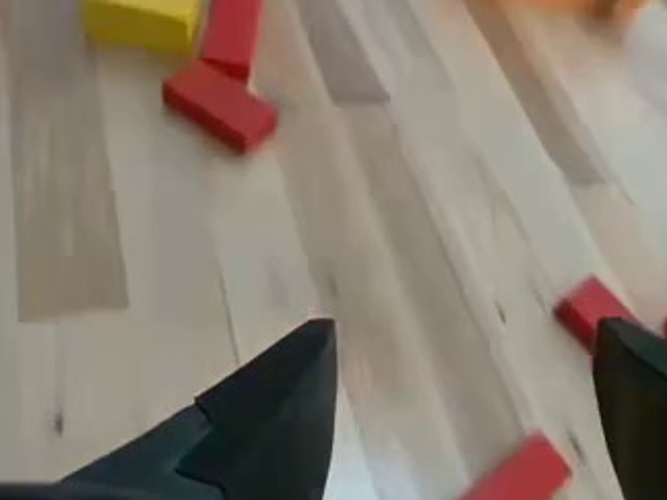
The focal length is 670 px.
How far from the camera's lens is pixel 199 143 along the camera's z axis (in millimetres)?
380

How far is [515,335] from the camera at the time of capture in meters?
0.345

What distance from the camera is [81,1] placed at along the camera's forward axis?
1.289 feet

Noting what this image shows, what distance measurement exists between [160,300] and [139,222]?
0.046 meters

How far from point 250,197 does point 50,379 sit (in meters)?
0.132

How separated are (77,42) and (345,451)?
284mm

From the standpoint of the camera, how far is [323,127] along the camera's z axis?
403 mm

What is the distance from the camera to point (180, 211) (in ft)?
1.162

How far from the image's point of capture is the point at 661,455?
80 millimetres

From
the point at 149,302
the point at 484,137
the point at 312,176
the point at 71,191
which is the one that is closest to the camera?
the point at 149,302

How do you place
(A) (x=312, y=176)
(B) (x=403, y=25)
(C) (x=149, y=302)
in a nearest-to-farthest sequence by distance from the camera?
(C) (x=149, y=302) < (A) (x=312, y=176) < (B) (x=403, y=25)

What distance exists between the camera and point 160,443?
2.71 inches

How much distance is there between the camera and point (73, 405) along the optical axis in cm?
29.3

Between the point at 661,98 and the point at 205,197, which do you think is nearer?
the point at 205,197

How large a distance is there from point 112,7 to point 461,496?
323mm

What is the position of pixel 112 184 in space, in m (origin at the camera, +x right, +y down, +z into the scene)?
(-0.112, -0.034, 0.356)

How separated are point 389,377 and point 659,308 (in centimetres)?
17.0

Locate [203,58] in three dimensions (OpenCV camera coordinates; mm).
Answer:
(-75, -112, 398)

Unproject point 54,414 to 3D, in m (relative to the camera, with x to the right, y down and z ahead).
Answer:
(-0.114, 0.068, 0.289)

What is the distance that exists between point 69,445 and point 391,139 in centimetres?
23.9

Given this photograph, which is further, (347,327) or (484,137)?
(484,137)

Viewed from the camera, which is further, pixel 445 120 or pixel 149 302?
pixel 445 120

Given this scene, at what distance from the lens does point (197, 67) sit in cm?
39.2
